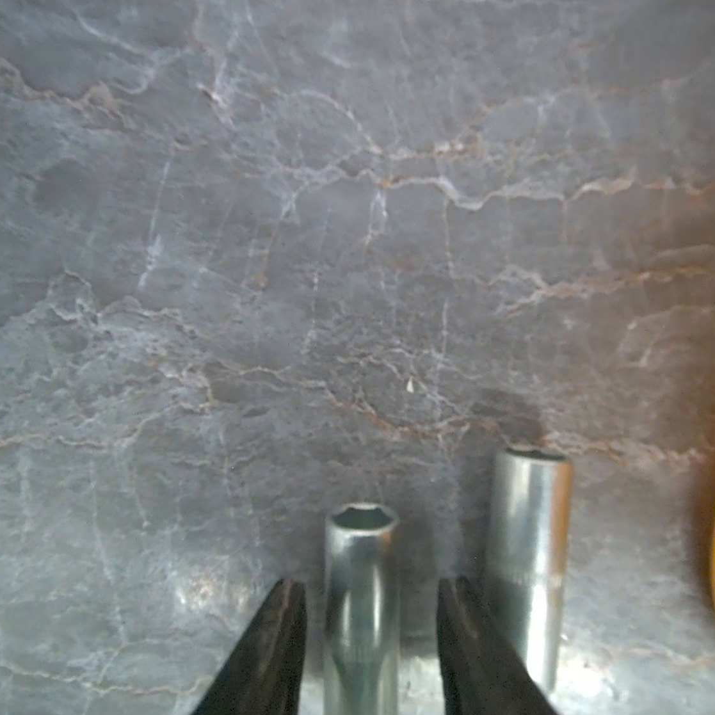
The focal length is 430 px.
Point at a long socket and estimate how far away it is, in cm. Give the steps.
Position in the image: (362, 568)
Edge pixels: (324, 617), (399, 617)
Span in the image = 399 - 324 = 75 px
Actual span ≈ 1.6 cm
Distance = focal length × actual span / span in the image = 430 × 1.6 / 75 = 9.2 cm
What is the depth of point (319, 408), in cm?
10.4
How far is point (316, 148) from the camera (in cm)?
10.2
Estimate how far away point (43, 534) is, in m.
0.104
